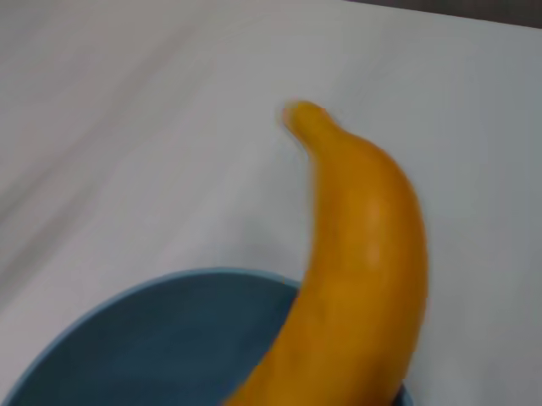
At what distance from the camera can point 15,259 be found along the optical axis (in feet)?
0.950

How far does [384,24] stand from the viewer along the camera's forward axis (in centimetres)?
36.5

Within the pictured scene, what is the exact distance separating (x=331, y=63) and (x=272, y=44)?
5.3 centimetres

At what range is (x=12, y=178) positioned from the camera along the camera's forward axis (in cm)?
33.4

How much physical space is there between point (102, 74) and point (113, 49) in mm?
31

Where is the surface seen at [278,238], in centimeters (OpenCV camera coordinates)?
(0.1, 1.8, 26.4)

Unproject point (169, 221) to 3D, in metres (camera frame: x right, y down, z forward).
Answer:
(-0.060, 0.010, 0.286)

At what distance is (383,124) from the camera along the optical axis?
0.302 meters

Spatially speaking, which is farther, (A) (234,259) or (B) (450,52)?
(B) (450,52)

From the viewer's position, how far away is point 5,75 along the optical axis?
0.416 metres

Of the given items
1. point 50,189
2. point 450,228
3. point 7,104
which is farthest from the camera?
point 7,104

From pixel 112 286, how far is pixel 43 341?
40 millimetres

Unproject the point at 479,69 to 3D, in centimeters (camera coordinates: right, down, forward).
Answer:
(12.4, -8.2, 31.7)

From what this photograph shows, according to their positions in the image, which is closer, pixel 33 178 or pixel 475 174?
pixel 475 174

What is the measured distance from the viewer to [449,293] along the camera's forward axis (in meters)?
0.228

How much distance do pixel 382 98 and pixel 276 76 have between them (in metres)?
0.076

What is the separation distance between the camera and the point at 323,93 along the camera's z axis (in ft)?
1.082

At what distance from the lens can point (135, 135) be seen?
338mm

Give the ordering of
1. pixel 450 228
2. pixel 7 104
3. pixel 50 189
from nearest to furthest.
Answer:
pixel 450 228 → pixel 50 189 → pixel 7 104

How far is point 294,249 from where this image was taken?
0.258 meters

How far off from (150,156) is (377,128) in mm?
141

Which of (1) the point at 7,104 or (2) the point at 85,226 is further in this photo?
(1) the point at 7,104

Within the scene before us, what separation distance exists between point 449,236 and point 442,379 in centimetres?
7.0
